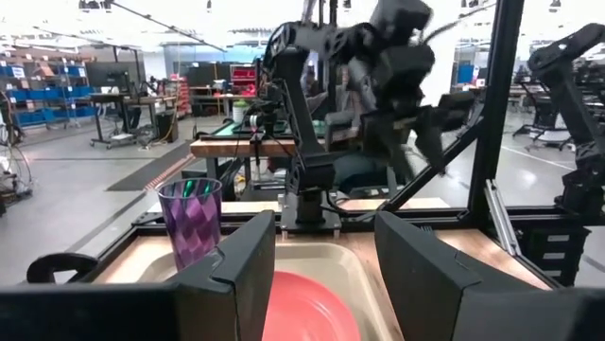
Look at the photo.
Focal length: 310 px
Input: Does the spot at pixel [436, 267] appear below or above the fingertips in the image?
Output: In the image, the spot at pixel [436, 267] is below the fingertips.
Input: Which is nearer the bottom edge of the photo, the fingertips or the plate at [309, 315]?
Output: The plate at [309, 315] is closer to the bottom edge than the fingertips.
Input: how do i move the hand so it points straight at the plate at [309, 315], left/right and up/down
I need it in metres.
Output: Approximately 0.004 m to the left and 0.261 m down.
